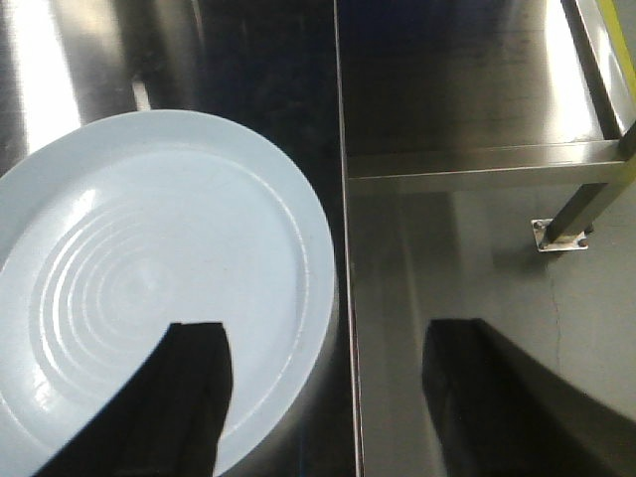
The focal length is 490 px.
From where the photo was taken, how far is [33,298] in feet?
0.787

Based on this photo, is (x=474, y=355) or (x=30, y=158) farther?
(x=30, y=158)

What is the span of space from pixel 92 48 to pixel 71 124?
0.061 meters

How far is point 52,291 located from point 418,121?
0.624 m

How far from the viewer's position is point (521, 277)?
1.012 m

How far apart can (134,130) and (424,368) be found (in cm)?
20.9

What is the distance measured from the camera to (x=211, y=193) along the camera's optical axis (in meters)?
0.257

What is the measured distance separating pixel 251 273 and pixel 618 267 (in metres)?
0.987

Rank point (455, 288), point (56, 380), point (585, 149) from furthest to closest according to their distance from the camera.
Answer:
point (455, 288) > point (585, 149) > point (56, 380)

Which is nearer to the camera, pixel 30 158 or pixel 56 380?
pixel 56 380

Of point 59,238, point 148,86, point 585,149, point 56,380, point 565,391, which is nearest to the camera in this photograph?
point 565,391

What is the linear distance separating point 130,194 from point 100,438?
0.201 m

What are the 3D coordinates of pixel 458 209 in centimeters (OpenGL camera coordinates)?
(30.4, 2.7, -110.3)

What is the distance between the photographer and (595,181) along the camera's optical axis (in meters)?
0.734

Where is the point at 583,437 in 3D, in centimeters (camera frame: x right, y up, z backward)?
(3.8, -3.1, -7.2)

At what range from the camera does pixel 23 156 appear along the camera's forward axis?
285 millimetres

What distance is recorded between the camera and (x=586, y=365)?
0.924 m

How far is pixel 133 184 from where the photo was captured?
26.3 centimetres

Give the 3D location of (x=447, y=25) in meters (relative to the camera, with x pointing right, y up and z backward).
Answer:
(0.216, 0.334, -0.857)

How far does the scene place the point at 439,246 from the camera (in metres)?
1.066

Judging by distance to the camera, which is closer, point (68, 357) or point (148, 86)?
point (68, 357)

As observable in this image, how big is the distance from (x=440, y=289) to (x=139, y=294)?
0.858m

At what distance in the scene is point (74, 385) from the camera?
221mm
